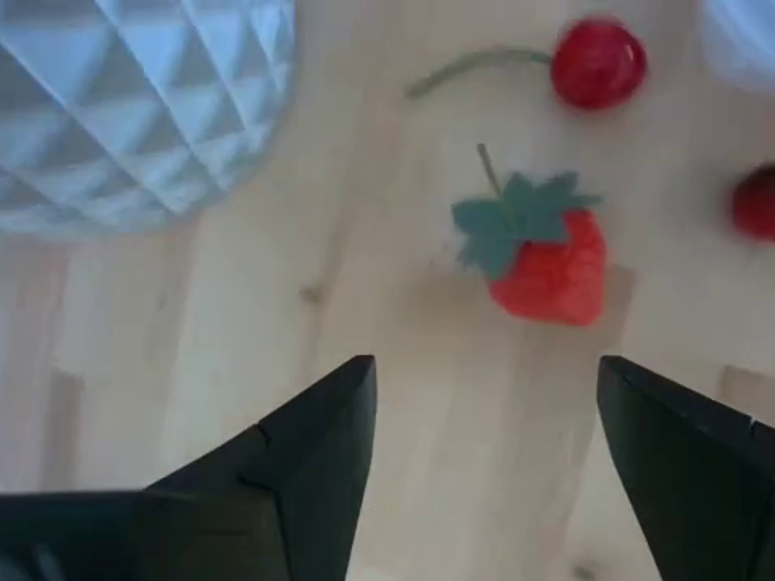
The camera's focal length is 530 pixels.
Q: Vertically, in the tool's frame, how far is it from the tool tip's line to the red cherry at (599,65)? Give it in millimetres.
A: Estimate: 62mm up.
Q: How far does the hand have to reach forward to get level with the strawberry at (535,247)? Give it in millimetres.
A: Approximately 35mm.
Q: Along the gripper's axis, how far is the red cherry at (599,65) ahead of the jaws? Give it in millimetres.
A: 44mm along the approach axis.
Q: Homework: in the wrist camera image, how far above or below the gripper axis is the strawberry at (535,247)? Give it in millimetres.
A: It's 18mm up.
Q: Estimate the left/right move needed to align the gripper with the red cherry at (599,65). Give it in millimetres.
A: Looks like 25mm right.
